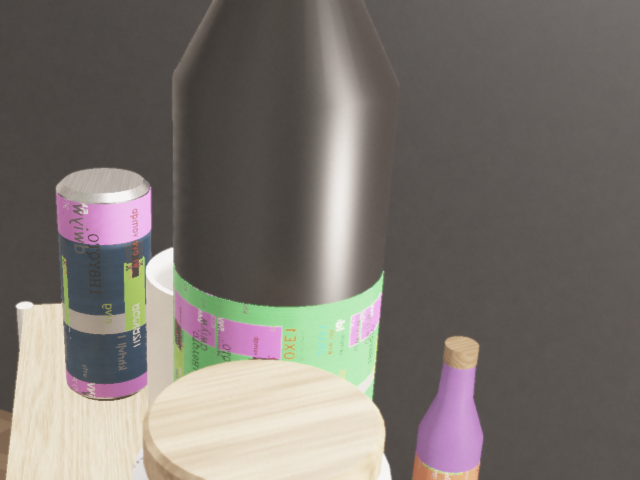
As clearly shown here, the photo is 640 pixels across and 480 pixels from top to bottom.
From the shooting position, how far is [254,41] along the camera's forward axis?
1.067ft

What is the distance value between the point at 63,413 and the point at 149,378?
3.11 inches

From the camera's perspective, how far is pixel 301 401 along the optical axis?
0.31 m

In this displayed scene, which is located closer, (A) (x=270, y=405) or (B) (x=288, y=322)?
(A) (x=270, y=405)

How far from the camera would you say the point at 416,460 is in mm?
870

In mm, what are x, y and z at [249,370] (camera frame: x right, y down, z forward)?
(-25, 46, 327)

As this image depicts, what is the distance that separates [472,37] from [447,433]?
430 millimetres

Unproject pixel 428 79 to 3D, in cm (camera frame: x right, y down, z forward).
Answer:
(12.1, -17.9, 104.1)

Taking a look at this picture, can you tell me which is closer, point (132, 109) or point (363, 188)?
point (363, 188)

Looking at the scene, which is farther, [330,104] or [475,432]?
[475,432]

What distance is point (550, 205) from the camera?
1032mm

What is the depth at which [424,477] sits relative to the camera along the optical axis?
860 millimetres

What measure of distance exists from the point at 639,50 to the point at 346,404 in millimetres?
747

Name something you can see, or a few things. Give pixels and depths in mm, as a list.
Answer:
- bottle [451, 420]: 836 mm

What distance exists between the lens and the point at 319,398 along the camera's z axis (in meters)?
0.31

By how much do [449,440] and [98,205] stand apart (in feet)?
1.47

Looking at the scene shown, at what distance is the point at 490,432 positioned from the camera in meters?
1.16

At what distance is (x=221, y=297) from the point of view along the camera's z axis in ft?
1.16
